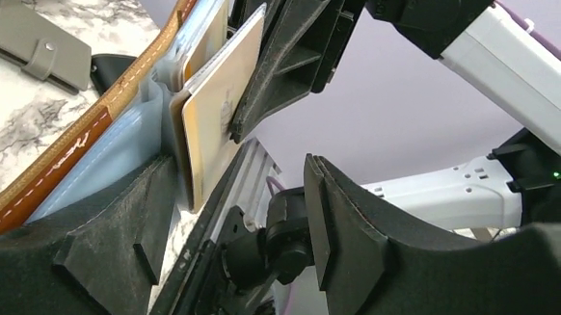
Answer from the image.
Relative to the hand, does the grey snap case seen at (36,54) fall on the left or right?
left
What distance along the pointing axis separates the jaws from the grey snap case seen at (36,54), in centimetres? Round it.
20
Q: how far are the fingertips from the tan credit card seen at (219,97), in centimetres? Round it.
3
